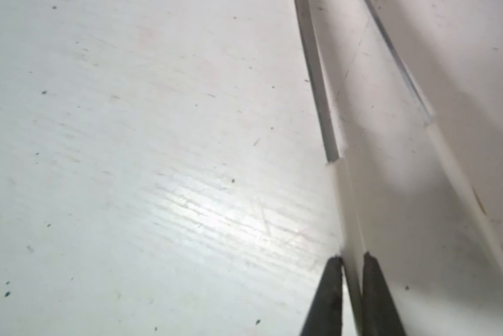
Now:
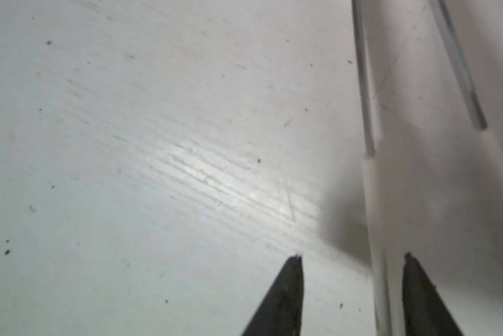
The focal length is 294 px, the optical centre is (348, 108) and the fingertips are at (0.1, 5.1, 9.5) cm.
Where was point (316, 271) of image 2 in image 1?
[295, 284]
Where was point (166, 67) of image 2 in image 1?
[146, 103]
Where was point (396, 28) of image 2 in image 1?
[344, 46]
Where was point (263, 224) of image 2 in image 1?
[241, 241]
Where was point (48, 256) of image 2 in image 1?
[45, 294]
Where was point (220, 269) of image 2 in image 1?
[205, 291]
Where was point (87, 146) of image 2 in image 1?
[79, 183]
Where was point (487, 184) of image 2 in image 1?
[440, 177]
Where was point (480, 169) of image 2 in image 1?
[434, 166]
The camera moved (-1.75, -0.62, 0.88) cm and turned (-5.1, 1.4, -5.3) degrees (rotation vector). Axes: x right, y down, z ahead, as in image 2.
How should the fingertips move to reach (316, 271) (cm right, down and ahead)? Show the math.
Same point in image 1: (295, 284)
Lens distortion: small
With the camera's turn undone = (295, 284) rotated by (5.1, -1.4, 5.3) degrees = (276, 245)
Shift in x = 276 − 316 = -40 px
Pixels from centre = 276 − 348 = -72 px
Depth = (focal length × move right − pixels from centre × move ahead) ÷ shift = (294 × (-1.75) − (-72) × 0.88) ÷ (-40) = (-514.5 − (-63.36)) ÷ (-40) = -451.14 ÷ (-40) = 11.3 cm
Right of the camera ≈ -1.2 cm
Down from the camera ≈ 5.9 cm
From the fingertips = (right, down, depth) − fingertips = (-1.2, 5.9, 11.3) − (0.1, 5.1, 9.5) = (-1.3, 0.8, 1.8) cm
Would the fingertips close on that exact spot? maybe
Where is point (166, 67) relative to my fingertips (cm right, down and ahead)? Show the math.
Same point in image 1: (146, 103)
Lens distortion: small
With the camera's turn undone = (146, 103) rotated by (5.1, -1.4, 5.3) degrees = (136, 57)
Shift in x = 136 − 166 = -30 px
Pixels from centre = 136 − 348 = -212 px
Depth = (focal length × move right − pixels from centre × move ahead) ÷ shift = (294 × (-1.75) − (-212) × 0.88) ÷ (-30) = (-514.5 − (-186.56)) ÷ (-30) = -327.94 ÷ (-30) = 10.9 cm
Right of the camera = (x − centre x) × depth ÷ focal length = (166 − 348) × 10.9 ÷ 294 = -6.7 cm
Down from the camera = (y − centre y) × depth ÷ focal length = (67 − 108) × 10.9 ÷ 294 = -1.5 cm
From the fingertips = (right, down, depth) − fingertips = (-6.7, -1.5, 10.9) − (0.1, 5.1, 9.5) = (-6.8, -6.6, 1.4) cm
Would the fingertips close on that exact spot? no
